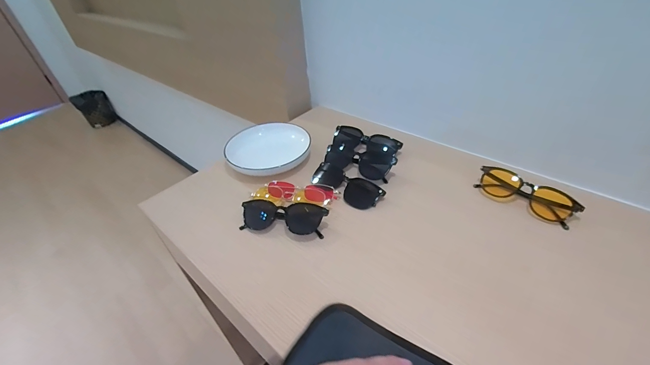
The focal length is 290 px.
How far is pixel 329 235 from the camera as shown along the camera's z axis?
44.4 centimetres

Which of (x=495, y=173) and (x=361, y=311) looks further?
(x=495, y=173)

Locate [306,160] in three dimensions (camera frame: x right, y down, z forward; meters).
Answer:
(-0.038, -0.044, 0.590)

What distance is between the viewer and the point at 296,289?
39.3cm

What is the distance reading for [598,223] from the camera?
0.44 metres

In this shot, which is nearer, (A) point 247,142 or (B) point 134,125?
(A) point 247,142

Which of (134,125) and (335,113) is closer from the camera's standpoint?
(335,113)

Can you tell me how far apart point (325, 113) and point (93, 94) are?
2.21 meters

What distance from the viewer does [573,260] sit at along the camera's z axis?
16.52 inches

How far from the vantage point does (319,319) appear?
341 mm

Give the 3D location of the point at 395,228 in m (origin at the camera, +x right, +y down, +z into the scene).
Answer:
(0.112, 0.073, 0.461)

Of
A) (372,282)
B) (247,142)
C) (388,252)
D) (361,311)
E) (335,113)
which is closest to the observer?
(361,311)

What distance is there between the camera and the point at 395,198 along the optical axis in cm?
49.8

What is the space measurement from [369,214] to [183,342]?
112.4 centimetres

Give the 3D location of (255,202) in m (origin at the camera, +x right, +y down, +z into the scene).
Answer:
(-0.115, 0.032, 0.481)

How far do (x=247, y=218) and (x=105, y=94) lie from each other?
7.896 feet

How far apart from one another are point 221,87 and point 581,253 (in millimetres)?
2113

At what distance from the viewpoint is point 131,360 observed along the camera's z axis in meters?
1.15

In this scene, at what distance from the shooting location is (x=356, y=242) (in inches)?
17.16

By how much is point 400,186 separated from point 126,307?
139.4cm

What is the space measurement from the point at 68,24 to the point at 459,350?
2390 mm

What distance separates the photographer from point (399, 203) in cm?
49.2

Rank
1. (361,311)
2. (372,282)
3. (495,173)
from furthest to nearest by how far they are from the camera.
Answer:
(495,173)
(372,282)
(361,311)
